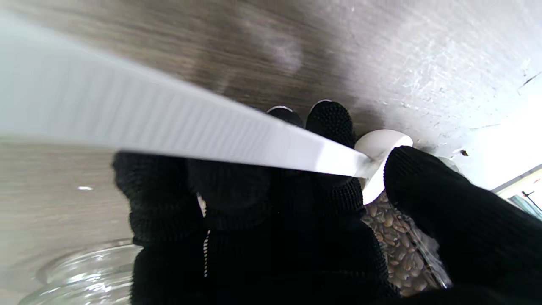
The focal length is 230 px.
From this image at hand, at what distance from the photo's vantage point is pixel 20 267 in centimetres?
11.9

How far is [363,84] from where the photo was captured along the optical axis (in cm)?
9.9

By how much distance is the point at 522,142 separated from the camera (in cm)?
31.4

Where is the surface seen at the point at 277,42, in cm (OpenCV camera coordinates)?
(0.0, -3.3, 7.0)

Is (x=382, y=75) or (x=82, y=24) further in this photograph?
(x=382, y=75)

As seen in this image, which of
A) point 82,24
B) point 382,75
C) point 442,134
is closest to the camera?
point 82,24

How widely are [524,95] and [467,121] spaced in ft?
0.168

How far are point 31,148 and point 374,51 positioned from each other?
118 mm

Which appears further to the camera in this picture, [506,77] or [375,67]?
[506,77]

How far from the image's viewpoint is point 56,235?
0.355 feet

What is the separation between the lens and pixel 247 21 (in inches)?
2.45

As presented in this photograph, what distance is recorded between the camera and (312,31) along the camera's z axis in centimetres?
7.1

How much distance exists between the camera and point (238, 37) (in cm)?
6.5

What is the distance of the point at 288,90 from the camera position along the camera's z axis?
8.7 centimetres

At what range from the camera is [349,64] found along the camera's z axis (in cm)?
8.7

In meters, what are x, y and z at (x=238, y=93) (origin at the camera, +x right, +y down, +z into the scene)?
(-0.013, -0.020, 0.080)

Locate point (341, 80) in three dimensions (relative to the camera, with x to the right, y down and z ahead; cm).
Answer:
(2.6, -2.8, 9.2)

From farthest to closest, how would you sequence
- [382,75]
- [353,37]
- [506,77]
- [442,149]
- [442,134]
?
1. [442,149]
2. [442,134]
3. [506,77]
4. [382,75]
5. [353,37]

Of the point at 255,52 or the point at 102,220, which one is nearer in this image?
the point at 255,52

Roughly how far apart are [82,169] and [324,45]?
95 millimetres

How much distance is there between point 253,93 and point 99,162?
0.199 ft

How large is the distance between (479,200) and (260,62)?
0.071 meters

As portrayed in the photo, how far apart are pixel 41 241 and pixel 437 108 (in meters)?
0.223
